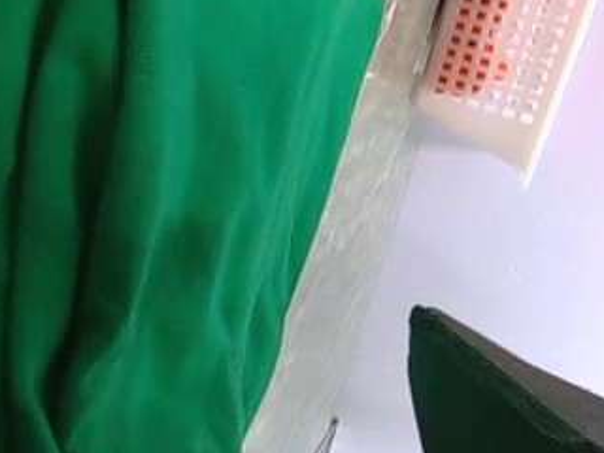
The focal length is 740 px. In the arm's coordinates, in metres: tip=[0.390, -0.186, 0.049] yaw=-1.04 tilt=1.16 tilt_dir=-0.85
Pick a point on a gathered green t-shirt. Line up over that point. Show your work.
Gathered green t-shirt: at (157, 151)
Going straight down, the gripper lands at: (34, 261)
Gap right in the image ≈ 0.009 m
Gap up in the image ≈ 0.031 m
Image right, in the arm's axes = (cos(yaw), sin(yaw)) = (cos(-1.04), sin(-1.04)) = (0.506, -0.862)
Image up, in the arm's axes = (-sin(yaw), cos(yaw)) = (0.862, 0.506)
Move = gap right × image right + gap up × image up = 0.009 × (0.506, -0.862) + 0.031 × (0.862, 0.506) = (0.031, 0.008) m
New position = tip + move = (0.390, -0.186) + (0.031, 0.008) = (0.421, -0.178) m
Length of the move = √(0.031² + 0.008²) = 0.032 m
Lined up to begin with (within 0.02 m)? 0.032 ≥ 0.02, so no
